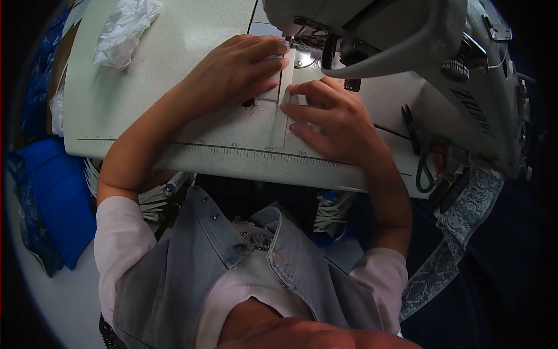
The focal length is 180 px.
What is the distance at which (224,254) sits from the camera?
220 millimetres

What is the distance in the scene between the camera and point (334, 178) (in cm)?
28.3

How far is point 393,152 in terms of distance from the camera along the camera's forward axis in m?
0.274

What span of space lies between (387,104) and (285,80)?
0.563 ft

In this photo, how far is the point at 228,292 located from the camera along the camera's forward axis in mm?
189

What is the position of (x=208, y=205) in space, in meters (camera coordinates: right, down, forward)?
(-0.144, 0.062, 0.345)

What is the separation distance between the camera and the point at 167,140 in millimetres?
226

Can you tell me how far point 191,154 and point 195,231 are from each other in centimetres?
12.9

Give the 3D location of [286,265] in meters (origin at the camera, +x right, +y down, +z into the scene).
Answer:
(0.009, 0.097, 0.174)

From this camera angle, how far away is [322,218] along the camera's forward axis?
0.866m

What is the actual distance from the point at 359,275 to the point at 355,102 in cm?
25.2

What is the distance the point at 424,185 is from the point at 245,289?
41.1 centimetres

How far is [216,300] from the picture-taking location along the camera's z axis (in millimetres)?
167

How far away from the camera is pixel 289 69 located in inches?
8.28

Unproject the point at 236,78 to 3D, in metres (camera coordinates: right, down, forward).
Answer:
(-0.041, -0.096, 0.156)

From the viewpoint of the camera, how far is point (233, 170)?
268mm
